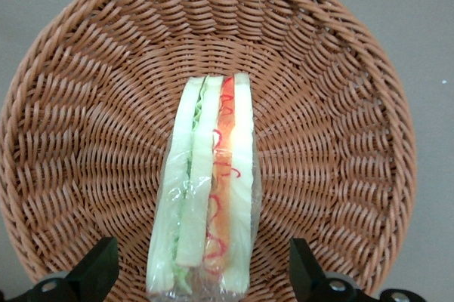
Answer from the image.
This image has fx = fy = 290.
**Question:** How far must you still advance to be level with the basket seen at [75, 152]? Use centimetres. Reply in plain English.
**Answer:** The fingertips would draw level with the basket seen at [75, 152] after a forward move of 9.2 centimetres.

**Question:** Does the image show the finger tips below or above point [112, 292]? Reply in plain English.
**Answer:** The finger tips appear above point [112, 292] in the image.

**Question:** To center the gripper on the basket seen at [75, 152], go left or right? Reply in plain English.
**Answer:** The basket seen at [75, 152] is positioned to the gripper's left.

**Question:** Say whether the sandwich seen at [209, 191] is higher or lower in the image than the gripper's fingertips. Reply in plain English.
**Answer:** In the image, the sandwich seen at [209, 191] appears higher than the gripper's fingertips.

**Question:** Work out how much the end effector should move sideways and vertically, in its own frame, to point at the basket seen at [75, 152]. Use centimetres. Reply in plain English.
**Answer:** The in-plane displacement from the gripper axis to the basket seen at [75, 152] amounts to 11.7 centimetres left and 3.5 centimetres up.

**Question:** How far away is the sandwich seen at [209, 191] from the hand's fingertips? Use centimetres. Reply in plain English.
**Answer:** The sandwich seen at [209, 191] is located 3.2 centimetres from the end effector's fingertips.

